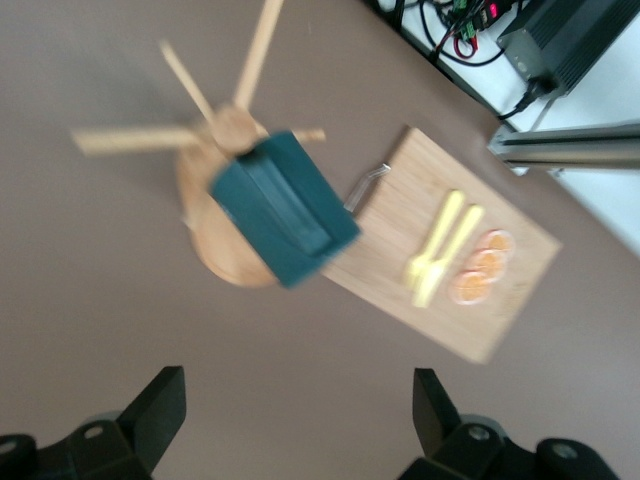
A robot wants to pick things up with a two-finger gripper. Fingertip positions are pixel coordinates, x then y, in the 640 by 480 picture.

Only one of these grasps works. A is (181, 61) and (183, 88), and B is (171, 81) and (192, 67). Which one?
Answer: B

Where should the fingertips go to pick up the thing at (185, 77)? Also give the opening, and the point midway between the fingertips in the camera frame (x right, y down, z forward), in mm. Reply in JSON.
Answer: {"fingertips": [[171, 81], [193, 67]], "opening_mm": 30, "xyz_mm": [-165, -199, 450]}

